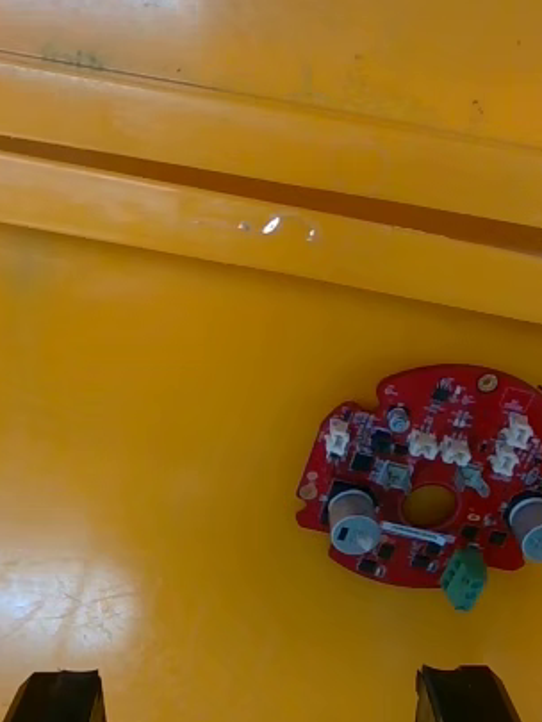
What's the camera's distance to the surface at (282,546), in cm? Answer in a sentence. It's 25cm away.
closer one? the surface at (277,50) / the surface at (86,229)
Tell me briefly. The surface at (86,229), I think.
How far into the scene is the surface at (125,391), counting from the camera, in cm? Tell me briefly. 23cm.
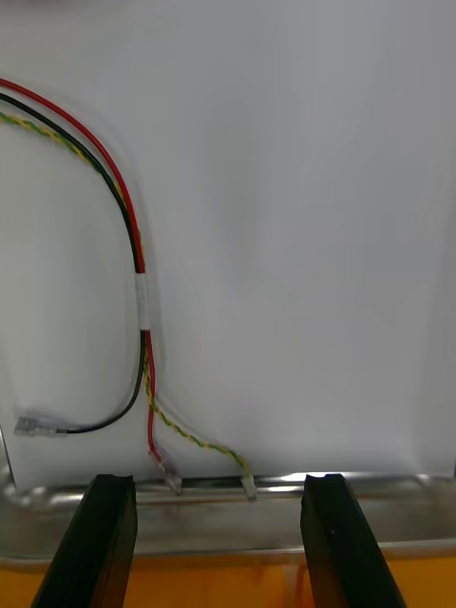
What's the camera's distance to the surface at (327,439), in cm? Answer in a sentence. It's 18cm away.
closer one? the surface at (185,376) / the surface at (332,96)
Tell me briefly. The surface at (332,96), I think.
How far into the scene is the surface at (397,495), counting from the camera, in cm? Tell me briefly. 18cm.
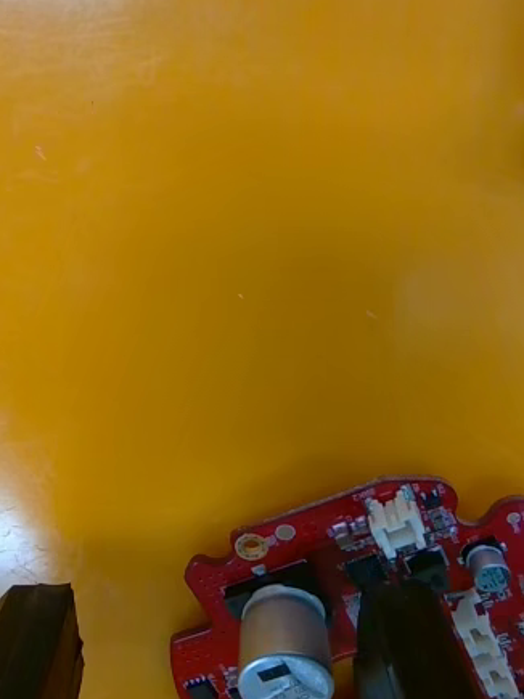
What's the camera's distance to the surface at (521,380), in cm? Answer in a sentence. It's 12cm away.
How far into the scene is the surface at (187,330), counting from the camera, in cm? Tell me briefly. 11cm.
